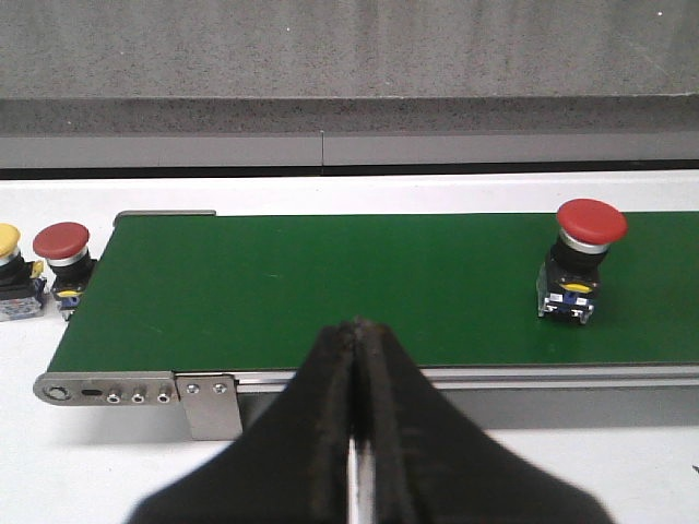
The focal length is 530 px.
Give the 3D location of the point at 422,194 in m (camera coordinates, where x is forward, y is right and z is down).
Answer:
(0.573, 0.077, -0.046)

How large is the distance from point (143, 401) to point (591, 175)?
51.9 cm

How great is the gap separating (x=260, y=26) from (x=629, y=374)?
0.565 metres

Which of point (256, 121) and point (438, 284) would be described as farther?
point (256, 121)

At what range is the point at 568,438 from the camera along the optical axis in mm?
363

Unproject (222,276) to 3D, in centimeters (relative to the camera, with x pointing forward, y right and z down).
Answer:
(37.7, -9.0, 2.7)

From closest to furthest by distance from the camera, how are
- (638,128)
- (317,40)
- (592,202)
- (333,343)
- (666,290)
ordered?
1. (333,343)
2. (592,202)
3. (666,290)
4. (638,128)
5. (317,40)

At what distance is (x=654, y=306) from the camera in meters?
0.360

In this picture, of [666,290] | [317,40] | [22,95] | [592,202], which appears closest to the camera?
[592,202]

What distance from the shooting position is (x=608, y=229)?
32.5 centimetres

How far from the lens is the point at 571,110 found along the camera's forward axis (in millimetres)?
543

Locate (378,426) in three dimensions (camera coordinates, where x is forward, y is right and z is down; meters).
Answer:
(0.076, 0.004, 0.027)

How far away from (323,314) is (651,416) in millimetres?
240

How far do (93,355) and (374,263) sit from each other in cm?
19.0

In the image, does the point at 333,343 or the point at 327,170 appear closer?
the point at 333,343

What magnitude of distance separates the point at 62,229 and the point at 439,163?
1.258 feet

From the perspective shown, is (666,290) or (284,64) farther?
(284,64)

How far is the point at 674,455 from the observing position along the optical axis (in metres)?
0.354

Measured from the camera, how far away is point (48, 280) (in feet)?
1.484

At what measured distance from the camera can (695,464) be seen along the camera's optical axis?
0.349 meters

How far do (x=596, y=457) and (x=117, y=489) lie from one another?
11.97 inches

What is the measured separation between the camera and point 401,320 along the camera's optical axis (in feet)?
1.141

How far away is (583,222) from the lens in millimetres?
329
